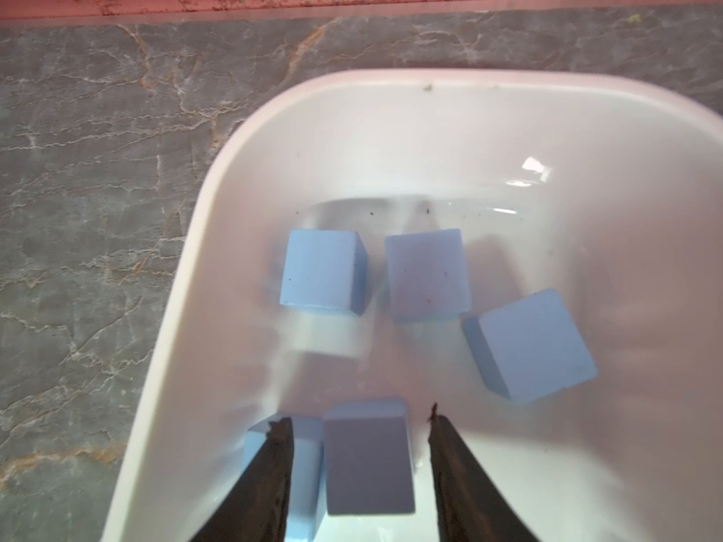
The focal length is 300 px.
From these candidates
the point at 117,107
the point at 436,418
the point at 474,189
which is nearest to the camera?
the point at 436,418

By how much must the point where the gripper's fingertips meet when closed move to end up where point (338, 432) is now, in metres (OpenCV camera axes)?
(-0.008, 0.004, 0.013)

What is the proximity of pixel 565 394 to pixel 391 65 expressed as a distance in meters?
0.18

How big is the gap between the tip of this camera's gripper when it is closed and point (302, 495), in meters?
0.03

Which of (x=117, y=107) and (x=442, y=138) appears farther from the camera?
(x=117, y=107)

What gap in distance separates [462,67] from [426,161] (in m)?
0.09

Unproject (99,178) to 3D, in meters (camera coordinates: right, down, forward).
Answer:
(-0.164, -0.054, 0.187)

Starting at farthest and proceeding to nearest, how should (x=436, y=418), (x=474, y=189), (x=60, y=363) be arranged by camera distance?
(x=60, y=363)
(x=474, y=189)
(x=436, y=418)

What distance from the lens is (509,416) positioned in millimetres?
131

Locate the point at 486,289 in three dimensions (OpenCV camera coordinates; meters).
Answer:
(0.059, 0.008, 0.143)

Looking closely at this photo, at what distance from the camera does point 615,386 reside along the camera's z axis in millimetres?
128

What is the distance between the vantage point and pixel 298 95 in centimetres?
10.0

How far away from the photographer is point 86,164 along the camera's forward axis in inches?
7.54

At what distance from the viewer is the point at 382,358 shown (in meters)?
0.14

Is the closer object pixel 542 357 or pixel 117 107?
pixel 542 357

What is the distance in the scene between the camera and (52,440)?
155 mm

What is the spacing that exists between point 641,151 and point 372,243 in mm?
103

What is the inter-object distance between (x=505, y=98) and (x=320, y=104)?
0.06 m

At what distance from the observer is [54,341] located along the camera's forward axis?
0.549ft

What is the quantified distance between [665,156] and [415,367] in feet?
0.36

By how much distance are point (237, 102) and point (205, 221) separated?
4.96 inches

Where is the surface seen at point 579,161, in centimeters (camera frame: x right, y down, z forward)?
(7.7, -3.6, 10.7)

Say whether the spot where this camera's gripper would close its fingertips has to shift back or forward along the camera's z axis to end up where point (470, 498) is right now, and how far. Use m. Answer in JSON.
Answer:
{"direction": "back", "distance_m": 0.030}

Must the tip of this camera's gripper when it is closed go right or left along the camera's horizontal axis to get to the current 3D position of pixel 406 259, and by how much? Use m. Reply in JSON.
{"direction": "right", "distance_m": 0.018}

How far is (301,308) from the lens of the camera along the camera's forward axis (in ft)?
0.41

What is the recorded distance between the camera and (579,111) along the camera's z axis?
0.310 ft

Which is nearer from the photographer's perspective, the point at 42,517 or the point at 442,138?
the point at 442,138
